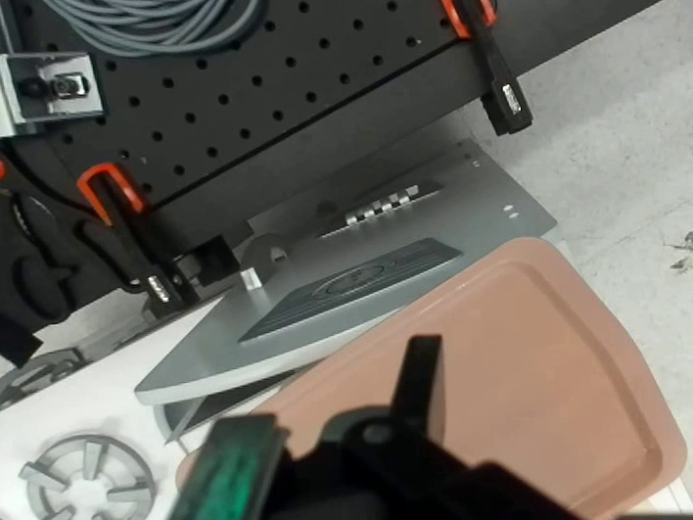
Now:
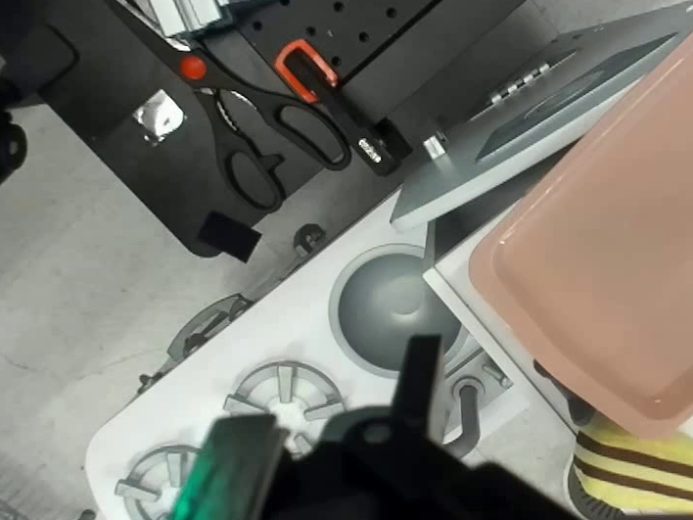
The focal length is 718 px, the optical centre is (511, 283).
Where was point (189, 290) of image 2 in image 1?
hidden
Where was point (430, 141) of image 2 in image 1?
[247, 272]
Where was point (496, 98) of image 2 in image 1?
[352, 219]
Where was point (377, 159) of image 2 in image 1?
[165, 298]
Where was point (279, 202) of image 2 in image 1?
[66, 313]
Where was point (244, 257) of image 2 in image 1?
[19, 361]
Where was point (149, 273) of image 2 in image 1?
hidden
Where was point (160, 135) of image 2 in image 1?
out of view
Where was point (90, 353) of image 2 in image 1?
out of view
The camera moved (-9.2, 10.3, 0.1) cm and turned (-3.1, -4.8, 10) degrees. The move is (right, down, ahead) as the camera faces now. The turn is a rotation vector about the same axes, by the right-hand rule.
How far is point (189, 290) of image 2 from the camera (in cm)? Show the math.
Match in image 1: hidden, so can't triangulate
Depth by eye ≈ 126.0 cm
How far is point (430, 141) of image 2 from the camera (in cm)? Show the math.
Match in image 1: (247, 272)
Lens distortion: small
Without the rotation = (247, 272) rotated by (3.1, 4.8, -10) degrees = (312, 274)
Shift in y = 274 - 141 = 133 px
Pixels from centre = 274 - 283 = -9 px
Depth = (focal length * move down - pixels from centre * move ahead) / shift = (718 * 10.3 - (-9) * 0.1) / 133 = (7395.4 - (-0.9)) / 133 = 7396.3 / 133 = 55.6 cm
